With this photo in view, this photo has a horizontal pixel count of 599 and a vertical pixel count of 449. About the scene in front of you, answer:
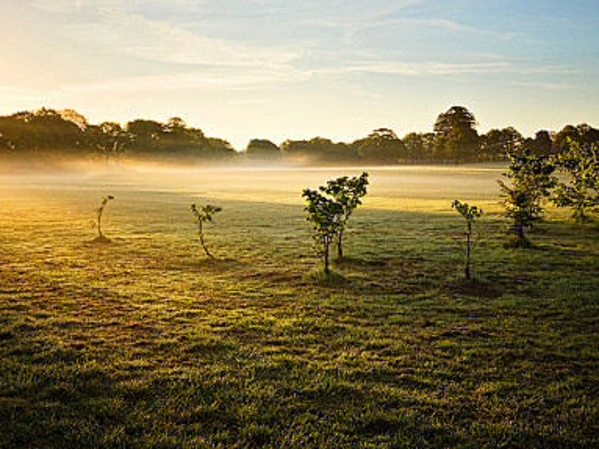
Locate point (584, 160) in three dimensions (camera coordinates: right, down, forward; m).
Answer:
(10.82, -2.45, 17.63)

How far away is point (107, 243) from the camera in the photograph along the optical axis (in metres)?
13.4

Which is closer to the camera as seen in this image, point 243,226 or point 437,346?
point 437,346

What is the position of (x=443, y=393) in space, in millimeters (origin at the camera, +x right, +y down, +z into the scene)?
(1500, 1786, 4706)

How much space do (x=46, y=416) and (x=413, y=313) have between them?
18.0ft

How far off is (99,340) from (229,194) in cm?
3325

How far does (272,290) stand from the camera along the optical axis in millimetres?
8633

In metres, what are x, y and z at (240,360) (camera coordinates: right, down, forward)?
(-0.76, 1.70, 5.36)

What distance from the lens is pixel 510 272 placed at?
10.1m

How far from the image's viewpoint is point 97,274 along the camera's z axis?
9.54 m

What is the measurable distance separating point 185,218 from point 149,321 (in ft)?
47.0

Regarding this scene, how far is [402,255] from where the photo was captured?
12.0 metres

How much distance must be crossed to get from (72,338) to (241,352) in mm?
2467

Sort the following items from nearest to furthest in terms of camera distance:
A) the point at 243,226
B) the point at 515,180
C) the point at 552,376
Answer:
the point at 552,376
the point at 515,180
the point at 243,226

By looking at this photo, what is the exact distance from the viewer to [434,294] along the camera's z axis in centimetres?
843

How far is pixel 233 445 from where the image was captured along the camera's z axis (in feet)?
12.2

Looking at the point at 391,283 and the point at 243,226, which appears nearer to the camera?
the point at 391,283

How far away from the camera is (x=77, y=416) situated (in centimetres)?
401

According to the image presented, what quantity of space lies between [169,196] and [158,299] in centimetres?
2975

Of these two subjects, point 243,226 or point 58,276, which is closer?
point 58,276

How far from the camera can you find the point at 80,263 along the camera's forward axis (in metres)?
10.6

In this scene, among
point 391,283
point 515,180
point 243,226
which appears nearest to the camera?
point 391,283

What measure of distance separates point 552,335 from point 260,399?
173 inches
